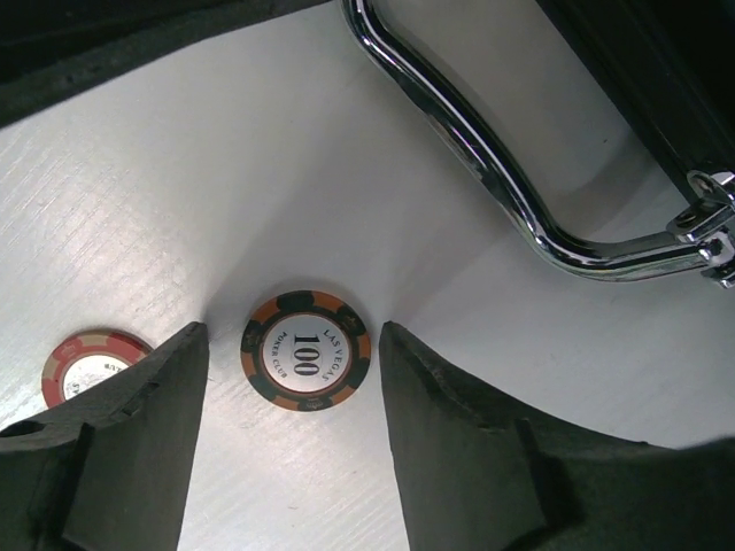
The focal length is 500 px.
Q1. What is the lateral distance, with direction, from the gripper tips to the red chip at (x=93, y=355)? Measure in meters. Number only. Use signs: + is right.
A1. -0.062

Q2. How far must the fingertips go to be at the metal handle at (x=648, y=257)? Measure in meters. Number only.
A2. 0.094

